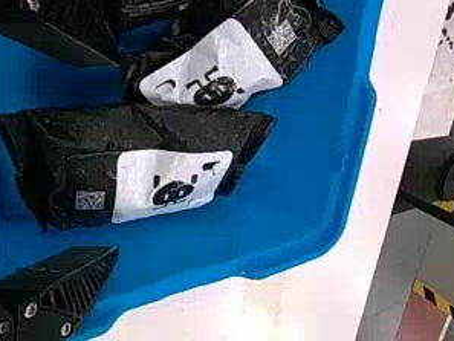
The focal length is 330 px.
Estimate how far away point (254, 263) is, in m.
0.209
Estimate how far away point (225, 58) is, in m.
0.166
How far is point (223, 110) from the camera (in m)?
0.184
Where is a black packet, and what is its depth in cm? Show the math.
Pixel: (116, 164)
Opposite edges: (15, 171), (251, 158)
Size in pixels = sqrt((251 - 15)^2 + (171 - 158)^2) = 236 px
True size ≈ 12.2 cm
Depth = focal length * true size / size in pixels = 330 * 12.2 / 236 = 17.1 cm
